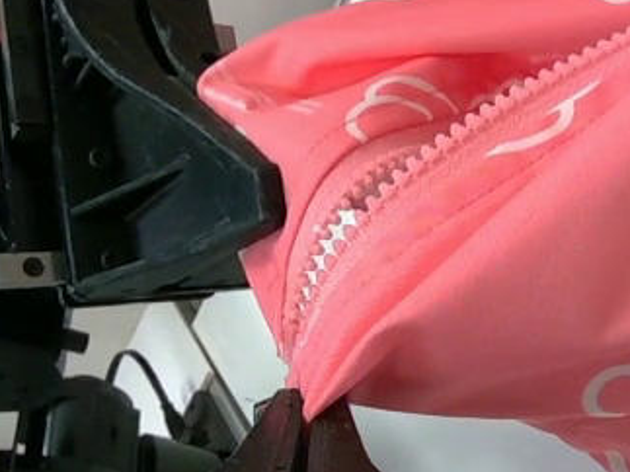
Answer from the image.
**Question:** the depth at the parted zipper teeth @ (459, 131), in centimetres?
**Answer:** 13.9

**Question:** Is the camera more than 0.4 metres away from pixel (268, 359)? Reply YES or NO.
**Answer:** YES

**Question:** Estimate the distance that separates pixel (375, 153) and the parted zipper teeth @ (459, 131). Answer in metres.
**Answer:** 0.019

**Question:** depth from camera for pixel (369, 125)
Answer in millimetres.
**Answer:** 155

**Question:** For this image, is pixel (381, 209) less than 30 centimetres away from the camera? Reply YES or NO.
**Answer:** YES

